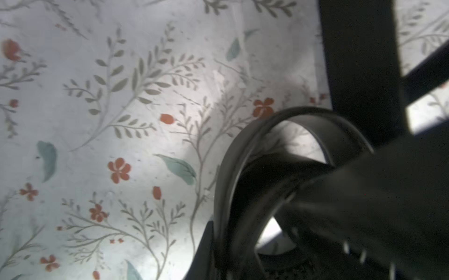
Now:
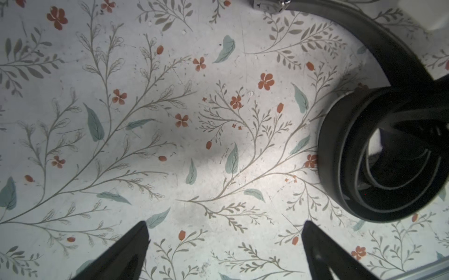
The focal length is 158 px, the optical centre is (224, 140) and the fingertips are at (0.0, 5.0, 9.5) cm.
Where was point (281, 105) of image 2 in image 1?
[157, 189]
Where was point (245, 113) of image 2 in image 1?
[116, 220]
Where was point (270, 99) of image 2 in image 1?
[139, 189]
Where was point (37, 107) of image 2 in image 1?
out of view
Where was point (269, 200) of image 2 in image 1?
out of view
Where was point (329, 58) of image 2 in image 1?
[188, 92]
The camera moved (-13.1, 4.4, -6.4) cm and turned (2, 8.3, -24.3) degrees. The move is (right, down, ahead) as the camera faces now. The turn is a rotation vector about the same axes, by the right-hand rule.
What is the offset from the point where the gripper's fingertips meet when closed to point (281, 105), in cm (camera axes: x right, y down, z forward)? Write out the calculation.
Same point in image 1: (157, 189)
Lens distortion: small
Corrected for the turn = (157, 189) rotated by (-2, -8.3, 24.3) degrees = (110, 159)
Disparity in x = 110 - 281 = -171 px
Pixels from centre = 110 - 224 = -114 px
Depth = (focal length * move right - pixels from centre * move ahead) / disparity = (158 * (-13.1) - (-114) * (-6.4)) / (-171) = (-2069.8 - 729.6) / (-171) = -2799.4 / (-171) = 16.4 cm
Right of the camera ~ 5.9 cm
Down from the camera ~ -3.4 cm
Offset = (right, down, depth) - fingertips = (5.9, -3.4, 16.4) - (0.0, 5.0, 9.5) = (5.9, -8.4, 6.9) cm
Would the fingertips close on that exact spot? no
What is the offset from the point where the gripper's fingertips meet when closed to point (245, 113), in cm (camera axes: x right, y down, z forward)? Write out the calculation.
Same point in image 1: (116, 220)
Lens distortion: small
Corrected for the turn = (116, 220) rotated by (-2, -8.3, 24.3) degrees = (47, 173)
Disparity in x = 47 - 245 = -198 px
Pixels from centre = 47 - 224 = -177 px
Depth = (focal length * move right - pixels from centre * move ahead) / disparity = (158 * (-13.1) - (-177) * (-6.4)) / (-198) = (-2069.8 - 1132.8) / (-198) = -3202.6 / (-198) = 16.2 cm
Right of the camera ~ 2.2 cm
Down from the camera ~ -2.6 cm
Offset = (right, down, depth) - fingertips = (2.2, -2.6, 16.2) - (0.0, 5.0, 9.5) = (2.2, -7.6, 6.7) cm
Would the fingertips close on that exact spot? no
